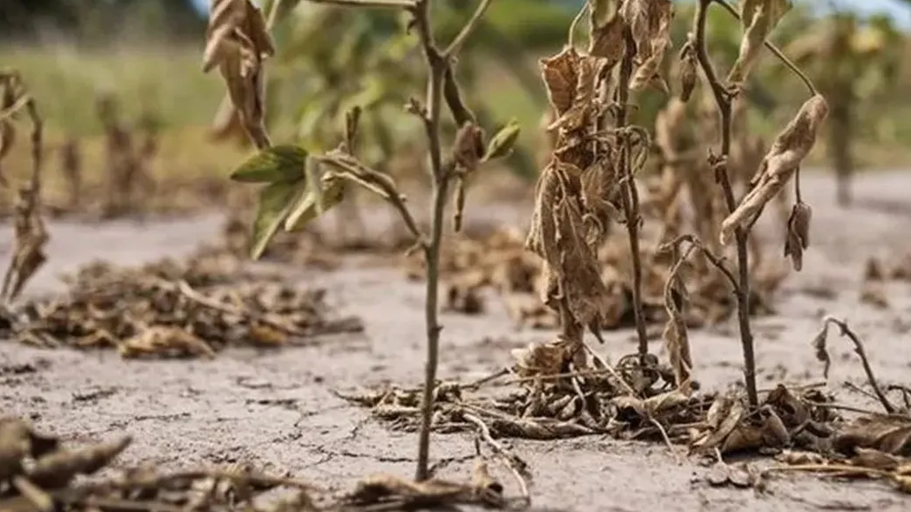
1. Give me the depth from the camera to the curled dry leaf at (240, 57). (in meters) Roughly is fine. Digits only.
1.2
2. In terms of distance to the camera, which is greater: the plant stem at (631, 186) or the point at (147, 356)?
point at (147, 356)
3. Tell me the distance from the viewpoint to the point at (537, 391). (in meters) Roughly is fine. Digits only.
1.3
